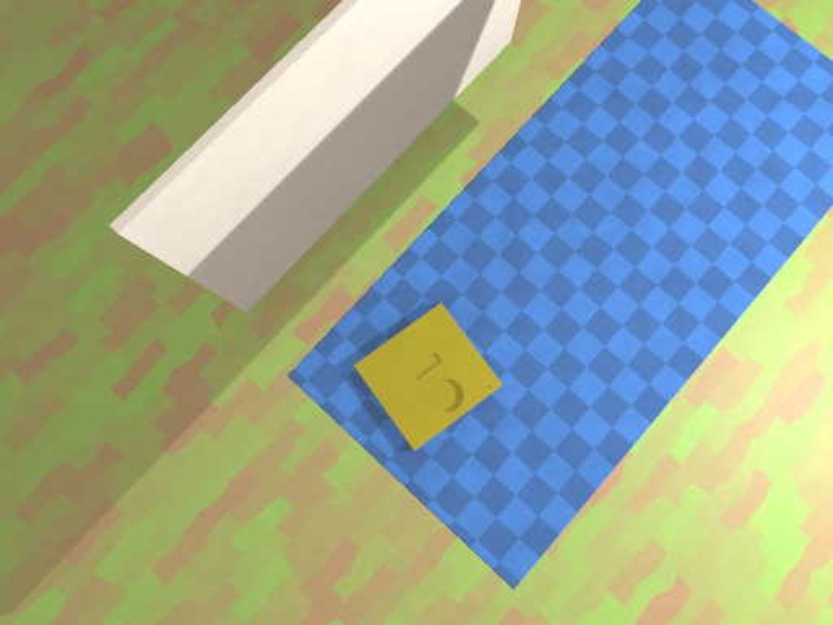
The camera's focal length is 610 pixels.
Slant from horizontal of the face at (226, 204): 90°
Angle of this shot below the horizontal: 80°
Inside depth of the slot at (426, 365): 0.3 cm
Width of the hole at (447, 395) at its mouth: 5.5 cm
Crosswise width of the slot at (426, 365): 2.0 cm
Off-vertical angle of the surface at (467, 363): 90°
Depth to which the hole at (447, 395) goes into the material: 0.6 cm
